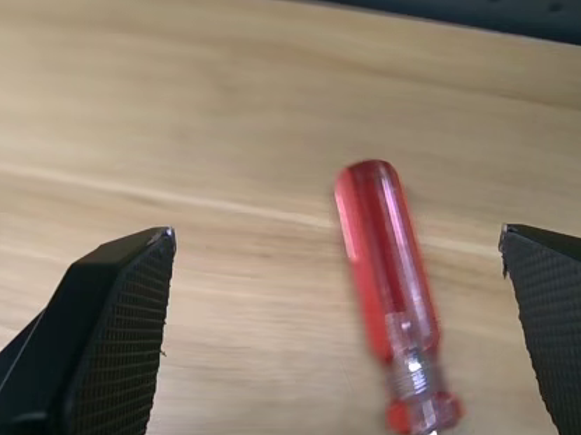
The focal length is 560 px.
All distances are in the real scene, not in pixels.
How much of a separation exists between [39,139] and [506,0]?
204 mm

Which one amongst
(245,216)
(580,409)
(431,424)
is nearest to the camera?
(580,409)

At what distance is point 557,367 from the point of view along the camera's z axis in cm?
8.3

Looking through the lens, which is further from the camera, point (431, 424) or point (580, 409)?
point (431, 424)

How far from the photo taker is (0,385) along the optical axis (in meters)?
0.063

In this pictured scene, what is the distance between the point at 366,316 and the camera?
0.594ft

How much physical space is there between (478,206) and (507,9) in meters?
0.094

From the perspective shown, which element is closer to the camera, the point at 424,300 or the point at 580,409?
the point at 580,409

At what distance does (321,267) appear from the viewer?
20.1 cm

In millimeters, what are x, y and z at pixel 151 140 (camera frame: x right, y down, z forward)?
(-56, -31, 222)

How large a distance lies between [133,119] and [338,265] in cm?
10.3

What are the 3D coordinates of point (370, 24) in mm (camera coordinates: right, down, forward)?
(36, -88, 246)

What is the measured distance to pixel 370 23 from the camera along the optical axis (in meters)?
0.246

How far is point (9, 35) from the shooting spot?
0.799 feet

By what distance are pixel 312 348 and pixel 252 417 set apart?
1.17 inches

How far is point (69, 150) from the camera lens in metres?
0.220

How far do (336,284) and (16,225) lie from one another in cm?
12.1

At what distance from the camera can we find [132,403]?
79 millimetres

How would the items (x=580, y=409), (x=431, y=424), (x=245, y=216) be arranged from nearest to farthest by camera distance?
(x=580, y=409) → (x=431, y=424) → (x=245, y=216)

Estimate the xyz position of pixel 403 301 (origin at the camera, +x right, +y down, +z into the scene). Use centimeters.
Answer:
(3.6, 2.7, 17.6)

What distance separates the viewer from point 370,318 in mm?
179

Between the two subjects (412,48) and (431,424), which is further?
(412,48)
